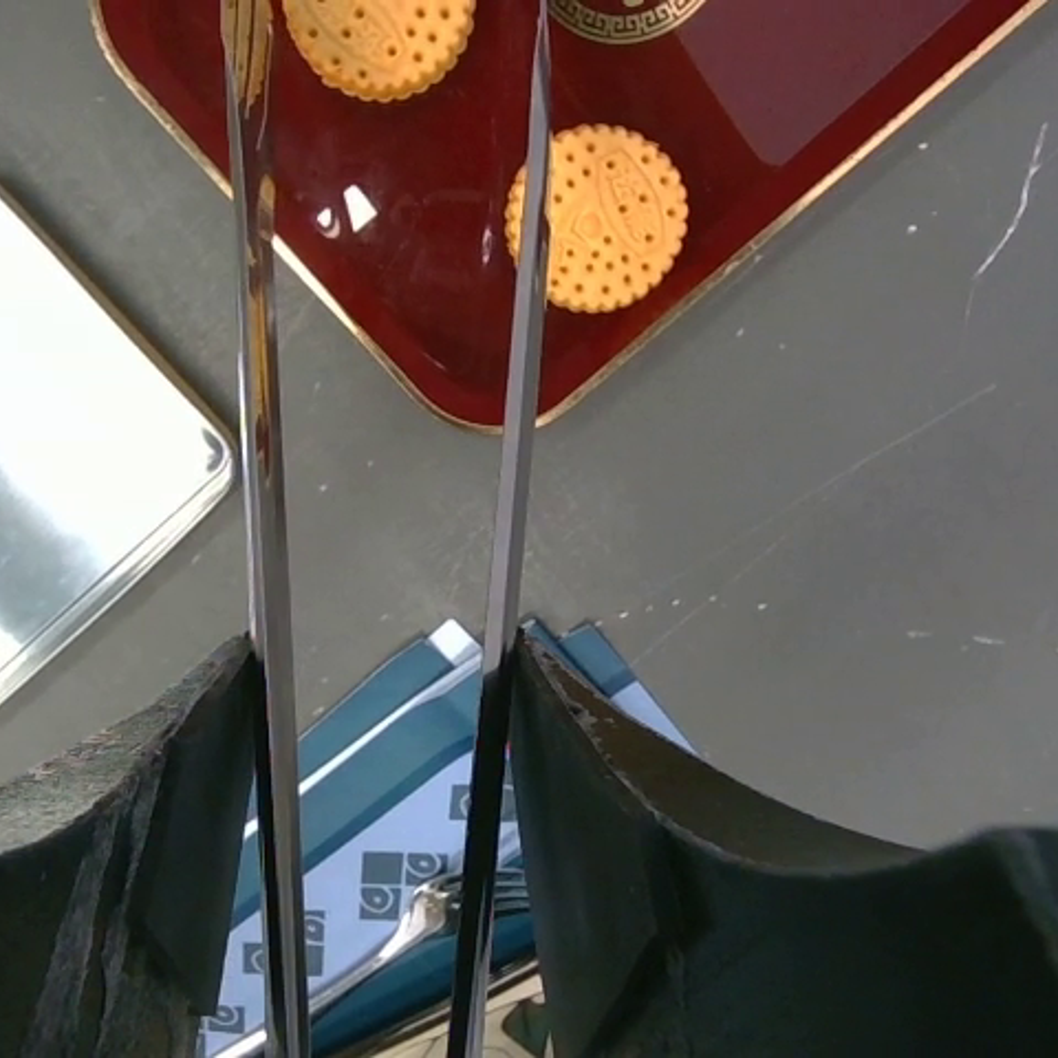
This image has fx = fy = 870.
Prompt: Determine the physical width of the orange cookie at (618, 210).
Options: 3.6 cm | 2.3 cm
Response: 3.6 cm

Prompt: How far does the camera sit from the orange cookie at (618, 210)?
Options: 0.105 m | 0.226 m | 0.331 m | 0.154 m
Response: 0.226 m

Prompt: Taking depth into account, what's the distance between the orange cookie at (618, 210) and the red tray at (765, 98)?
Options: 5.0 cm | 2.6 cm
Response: 5.0 cm

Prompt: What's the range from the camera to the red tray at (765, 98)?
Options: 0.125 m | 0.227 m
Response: 0.227 m

